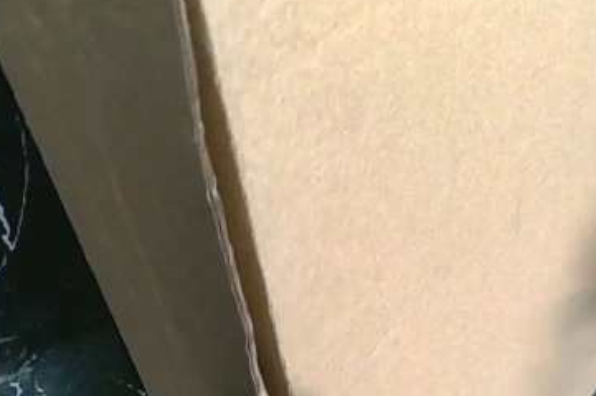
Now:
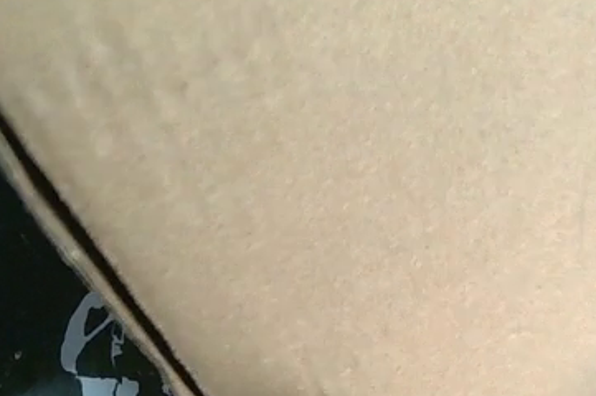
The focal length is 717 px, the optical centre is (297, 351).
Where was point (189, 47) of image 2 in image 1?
out of view
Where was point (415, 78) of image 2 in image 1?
out of view
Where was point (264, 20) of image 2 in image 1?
out of view
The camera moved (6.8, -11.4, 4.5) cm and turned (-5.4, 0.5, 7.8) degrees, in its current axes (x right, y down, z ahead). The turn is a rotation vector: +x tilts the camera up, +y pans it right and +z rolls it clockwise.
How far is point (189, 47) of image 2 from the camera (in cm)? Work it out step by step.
Same point in image 1: out of view, so can't triangulate
Depth ~ 8.5 cm
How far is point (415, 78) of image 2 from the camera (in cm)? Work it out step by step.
Same point in image 1: out of view, so can't triangulate
Depth ~ 10.5 cm
